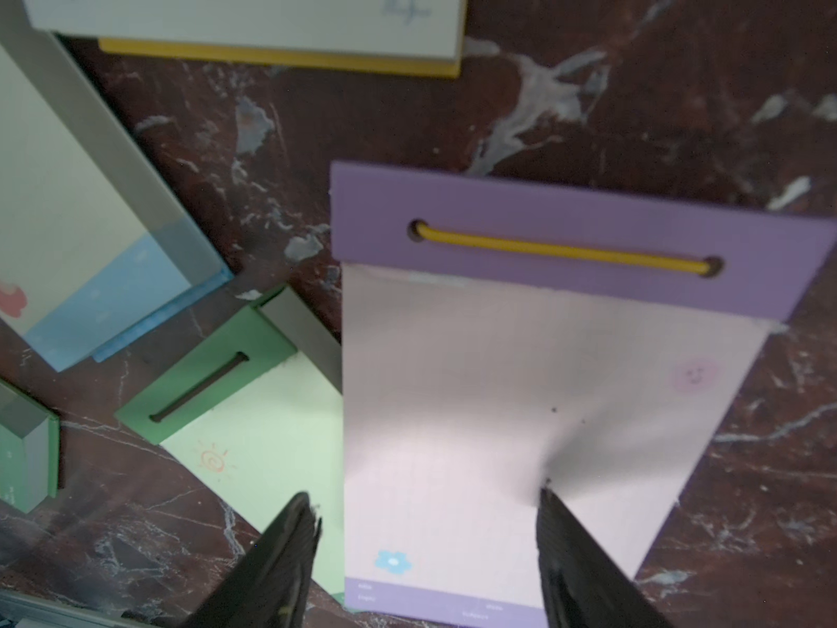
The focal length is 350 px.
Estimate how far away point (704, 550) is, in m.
0.128
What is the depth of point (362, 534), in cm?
11.8
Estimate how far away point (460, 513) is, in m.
0.107
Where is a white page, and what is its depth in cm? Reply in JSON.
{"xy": [491, 376], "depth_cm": 8.6}
